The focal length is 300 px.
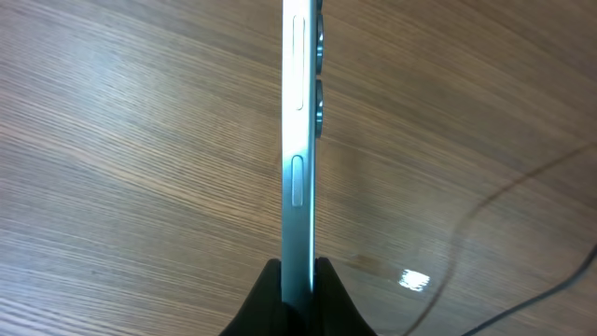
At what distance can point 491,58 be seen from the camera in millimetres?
321

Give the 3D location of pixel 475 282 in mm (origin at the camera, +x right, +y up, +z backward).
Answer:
(190, -123, -324)

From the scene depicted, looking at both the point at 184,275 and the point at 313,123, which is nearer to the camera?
the point at 313,123

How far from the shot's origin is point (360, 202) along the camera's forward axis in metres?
0.299

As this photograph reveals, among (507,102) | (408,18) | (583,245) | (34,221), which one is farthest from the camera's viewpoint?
(583,245)

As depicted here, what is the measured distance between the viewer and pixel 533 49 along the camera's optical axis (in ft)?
1.081

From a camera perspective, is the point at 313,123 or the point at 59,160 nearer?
the point at 313,123

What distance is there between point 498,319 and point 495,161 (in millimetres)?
175

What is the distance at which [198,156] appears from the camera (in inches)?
10.65

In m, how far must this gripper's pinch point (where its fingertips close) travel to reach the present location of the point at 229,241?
0.195

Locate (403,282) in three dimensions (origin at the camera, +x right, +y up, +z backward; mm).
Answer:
(107, -116, -309)

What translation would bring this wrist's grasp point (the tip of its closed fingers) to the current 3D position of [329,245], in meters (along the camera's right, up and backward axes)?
(0.030, -0.041, -0.199)

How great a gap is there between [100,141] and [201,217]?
0.349 ft

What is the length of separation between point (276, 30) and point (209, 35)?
0.200 feet

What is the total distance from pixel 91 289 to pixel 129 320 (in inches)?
1.64

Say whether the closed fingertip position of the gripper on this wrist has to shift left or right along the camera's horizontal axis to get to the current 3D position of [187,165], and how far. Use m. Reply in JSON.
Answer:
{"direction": "left", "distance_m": 0.099}

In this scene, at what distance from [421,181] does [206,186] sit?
0.695ft

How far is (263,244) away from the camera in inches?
11.14

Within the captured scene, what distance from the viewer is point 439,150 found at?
313 mm

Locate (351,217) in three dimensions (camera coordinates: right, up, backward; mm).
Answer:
(51, -48, -297)

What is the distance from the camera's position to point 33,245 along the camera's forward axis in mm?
249

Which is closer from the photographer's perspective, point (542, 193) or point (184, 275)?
point (184, 275)

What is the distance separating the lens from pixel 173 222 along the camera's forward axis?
268 mm

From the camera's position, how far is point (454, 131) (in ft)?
1.035

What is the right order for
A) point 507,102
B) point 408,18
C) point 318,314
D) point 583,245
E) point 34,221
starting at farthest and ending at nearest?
point 583,245, point 507,102, point 408,18, point 34,221, point 318,314

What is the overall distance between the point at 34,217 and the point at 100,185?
56 mm

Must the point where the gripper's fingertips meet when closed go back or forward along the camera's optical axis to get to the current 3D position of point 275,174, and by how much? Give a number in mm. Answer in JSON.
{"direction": "forward", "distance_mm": 188}
